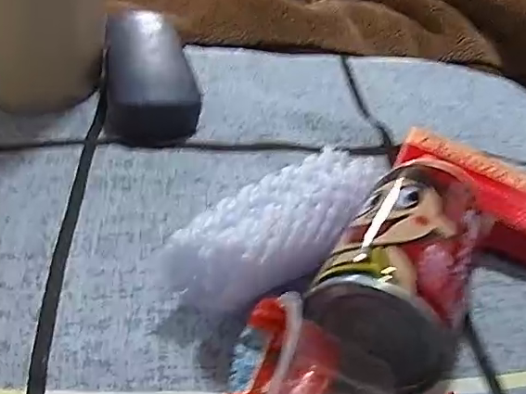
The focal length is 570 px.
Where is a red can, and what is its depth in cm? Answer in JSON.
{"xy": [389, 292], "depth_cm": 16.4}
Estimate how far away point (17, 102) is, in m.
0.280
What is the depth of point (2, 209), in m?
0.222
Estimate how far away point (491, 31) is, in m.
0.644
